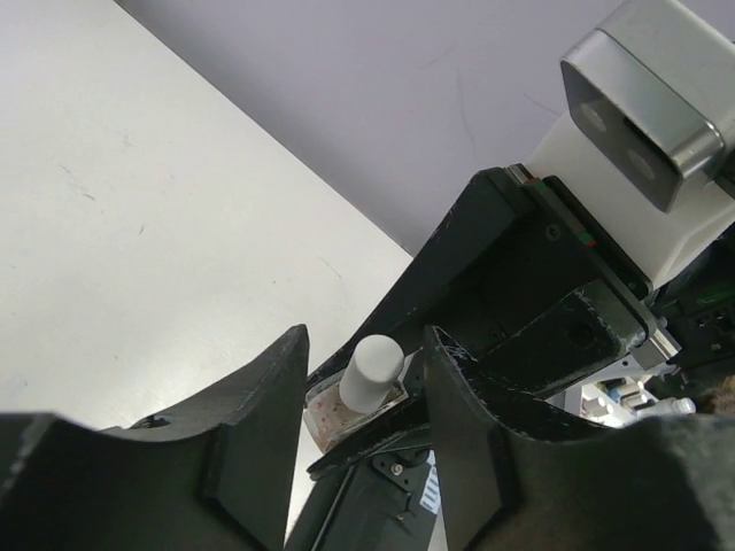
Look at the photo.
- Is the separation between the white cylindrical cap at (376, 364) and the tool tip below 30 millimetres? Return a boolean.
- True
